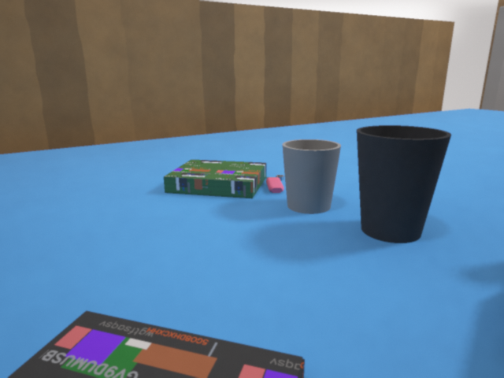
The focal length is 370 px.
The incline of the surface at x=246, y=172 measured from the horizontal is 0°.
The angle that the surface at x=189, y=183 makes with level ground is 90°.
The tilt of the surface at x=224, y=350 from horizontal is 0°.
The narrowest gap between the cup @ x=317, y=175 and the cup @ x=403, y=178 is 2.7 centimetres.
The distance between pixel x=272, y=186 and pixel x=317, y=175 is 8.5 centimetres.
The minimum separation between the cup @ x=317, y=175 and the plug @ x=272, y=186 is 2.4 centimetres.
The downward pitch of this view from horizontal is 18°.
